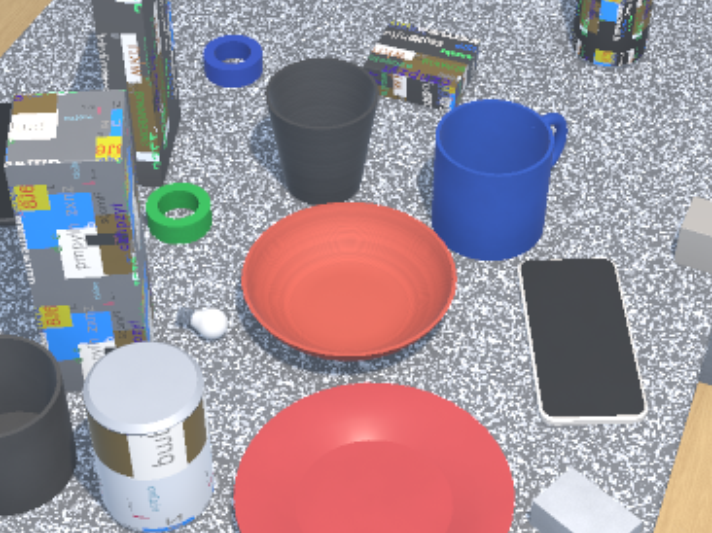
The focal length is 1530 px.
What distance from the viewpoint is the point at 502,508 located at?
98.5 cm

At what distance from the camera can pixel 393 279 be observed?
1146 mm

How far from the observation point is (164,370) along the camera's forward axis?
37.14 inches

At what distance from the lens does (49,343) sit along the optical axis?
1.036 metres

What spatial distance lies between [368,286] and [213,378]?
0.140 m

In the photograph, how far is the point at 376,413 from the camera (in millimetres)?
1046

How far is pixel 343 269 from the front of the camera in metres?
1.153

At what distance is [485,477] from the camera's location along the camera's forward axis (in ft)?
3.301

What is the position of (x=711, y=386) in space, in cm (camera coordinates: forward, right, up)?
(202.1, 47.1, -15.9)

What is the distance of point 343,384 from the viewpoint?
1.079 metres

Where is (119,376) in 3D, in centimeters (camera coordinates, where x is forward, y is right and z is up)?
(94.0, -14.5, -6.7)

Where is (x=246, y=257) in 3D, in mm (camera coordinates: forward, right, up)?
(1117, -80, 6)

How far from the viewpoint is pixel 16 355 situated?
3.325ft
